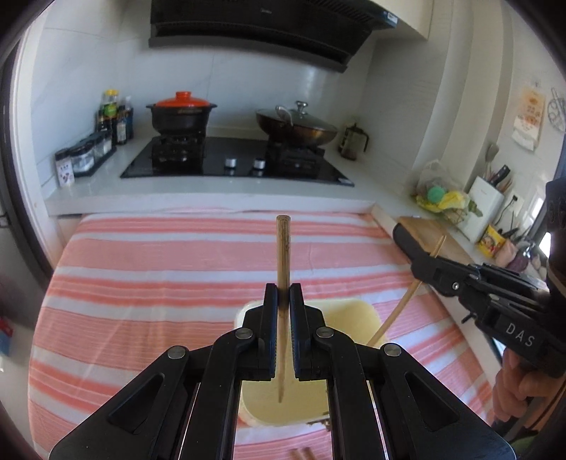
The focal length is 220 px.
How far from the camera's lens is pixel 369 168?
97.3 cm

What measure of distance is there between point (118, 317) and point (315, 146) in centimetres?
76.2

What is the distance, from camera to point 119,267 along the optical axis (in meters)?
0.328

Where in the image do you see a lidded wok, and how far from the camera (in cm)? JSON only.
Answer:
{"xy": [297, 126], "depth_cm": 62.2}

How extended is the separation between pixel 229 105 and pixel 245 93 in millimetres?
91

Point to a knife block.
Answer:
(486, 202)

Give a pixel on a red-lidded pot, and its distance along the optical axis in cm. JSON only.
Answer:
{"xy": [181, 115], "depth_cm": 55.1}

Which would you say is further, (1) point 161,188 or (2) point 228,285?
(1) point 161,188

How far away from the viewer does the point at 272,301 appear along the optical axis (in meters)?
0.100

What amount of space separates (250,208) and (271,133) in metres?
0.319

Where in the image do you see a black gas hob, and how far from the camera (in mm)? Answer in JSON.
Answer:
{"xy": [234, 159], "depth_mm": 604}

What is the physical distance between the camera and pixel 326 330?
8.0cm

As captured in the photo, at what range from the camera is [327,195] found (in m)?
0.620

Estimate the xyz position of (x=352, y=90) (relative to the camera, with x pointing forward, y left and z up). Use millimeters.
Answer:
(935, -376, 760)

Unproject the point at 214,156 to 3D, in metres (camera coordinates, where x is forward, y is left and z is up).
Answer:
(0.683, 0.224, 0.264)

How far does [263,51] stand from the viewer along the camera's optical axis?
67.3cm

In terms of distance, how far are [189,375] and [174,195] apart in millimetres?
486

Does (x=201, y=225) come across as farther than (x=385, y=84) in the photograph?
No

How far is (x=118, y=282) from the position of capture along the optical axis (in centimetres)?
30.5

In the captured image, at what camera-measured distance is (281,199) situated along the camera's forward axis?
1.855 ft

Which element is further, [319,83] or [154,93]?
[319,83]
